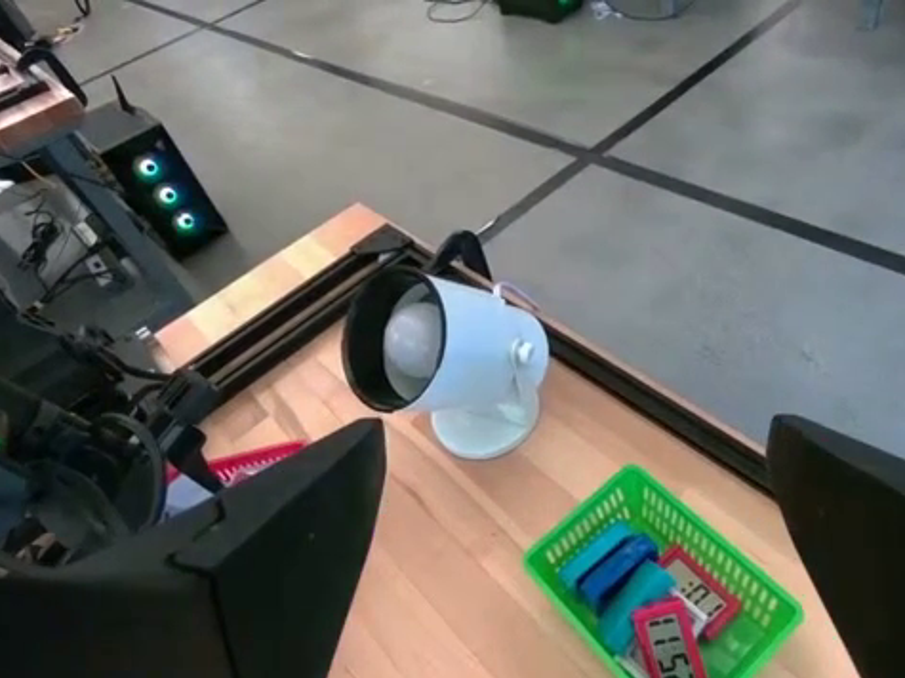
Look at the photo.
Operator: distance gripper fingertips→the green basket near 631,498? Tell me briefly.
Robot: approx 39.0 centimetres
